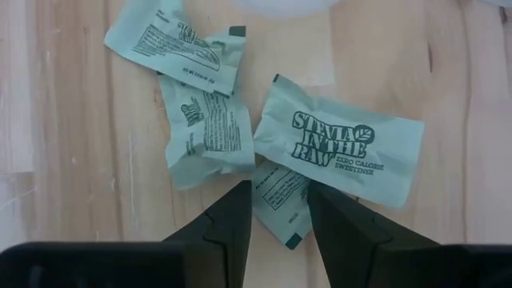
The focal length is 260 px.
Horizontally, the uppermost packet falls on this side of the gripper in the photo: left
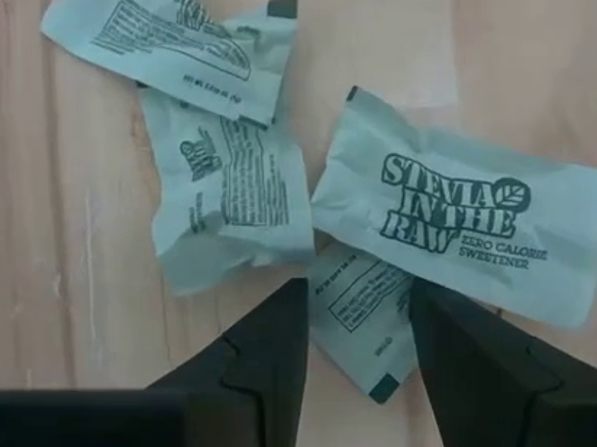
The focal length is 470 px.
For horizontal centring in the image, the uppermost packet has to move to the right.
